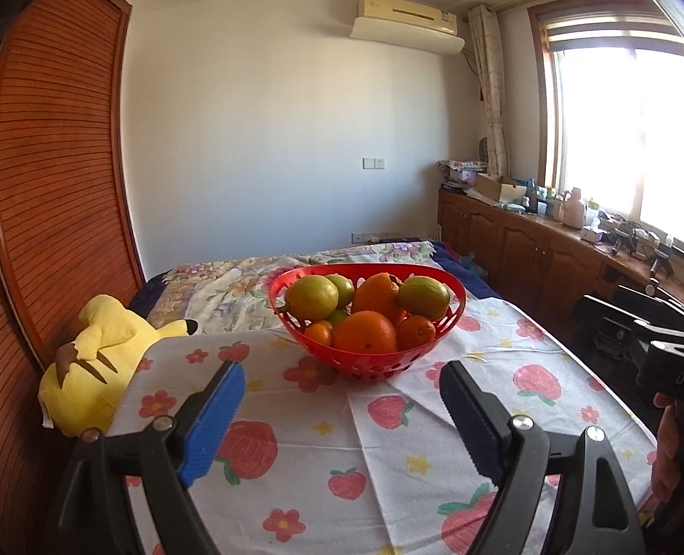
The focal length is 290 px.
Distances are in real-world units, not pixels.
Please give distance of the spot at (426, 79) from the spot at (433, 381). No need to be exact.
about 2.4 m

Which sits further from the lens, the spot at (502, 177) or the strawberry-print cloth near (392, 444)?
the spot at (502, 177)

